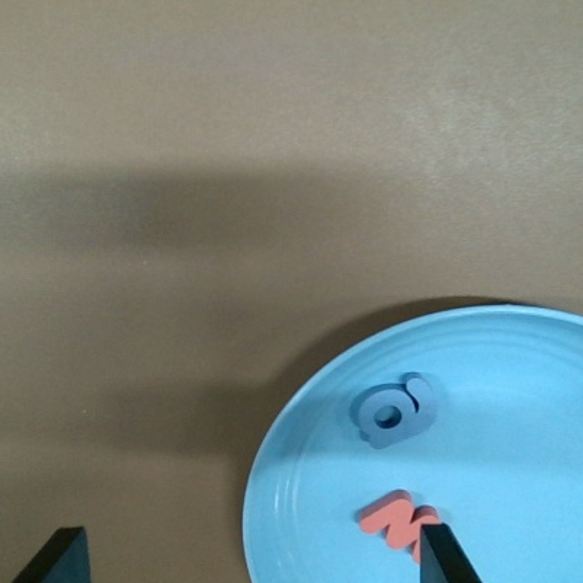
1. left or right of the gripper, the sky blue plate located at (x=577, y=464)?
right
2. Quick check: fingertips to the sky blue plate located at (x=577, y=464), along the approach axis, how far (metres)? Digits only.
0.068
